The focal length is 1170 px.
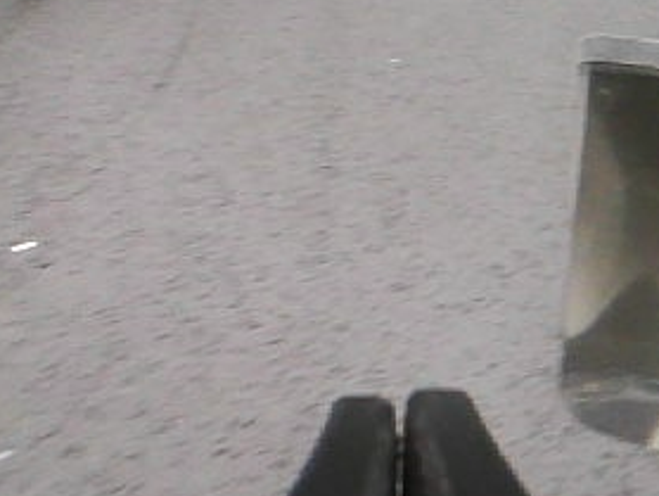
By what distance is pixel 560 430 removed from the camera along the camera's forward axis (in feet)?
0.950

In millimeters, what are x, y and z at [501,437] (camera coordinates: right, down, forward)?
(42, 46, 286)

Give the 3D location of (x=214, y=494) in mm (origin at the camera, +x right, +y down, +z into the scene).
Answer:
(-25, 54, 262)

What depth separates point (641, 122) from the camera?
58.4cm

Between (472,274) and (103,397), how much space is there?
0.123 metres

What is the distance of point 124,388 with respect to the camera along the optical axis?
0.296 meters

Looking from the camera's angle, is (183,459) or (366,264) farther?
(366,264)

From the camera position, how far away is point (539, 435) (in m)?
0.287

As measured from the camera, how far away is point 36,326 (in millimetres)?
318

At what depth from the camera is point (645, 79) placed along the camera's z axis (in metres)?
0.586

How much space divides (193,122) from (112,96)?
0.130ft

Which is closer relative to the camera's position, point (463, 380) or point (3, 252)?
point (463, 380)

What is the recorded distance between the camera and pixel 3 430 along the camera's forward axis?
278 mm

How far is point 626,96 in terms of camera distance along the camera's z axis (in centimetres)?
58.6

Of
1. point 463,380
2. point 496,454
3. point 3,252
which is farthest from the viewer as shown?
point 3,252

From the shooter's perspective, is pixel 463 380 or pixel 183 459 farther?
pixel 463 380

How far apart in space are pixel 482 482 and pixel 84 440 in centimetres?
19.5

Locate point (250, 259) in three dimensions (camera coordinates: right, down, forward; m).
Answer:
(-0.024, 0.003, 0.358)

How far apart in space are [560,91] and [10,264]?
0.894 ft

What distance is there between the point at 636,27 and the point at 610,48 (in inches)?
1.07

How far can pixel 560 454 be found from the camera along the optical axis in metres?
0.281

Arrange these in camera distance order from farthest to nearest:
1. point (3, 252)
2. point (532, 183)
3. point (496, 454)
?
point (532, 183), point (3, 252), point (496, 454)

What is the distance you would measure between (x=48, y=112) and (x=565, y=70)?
0.243 meters
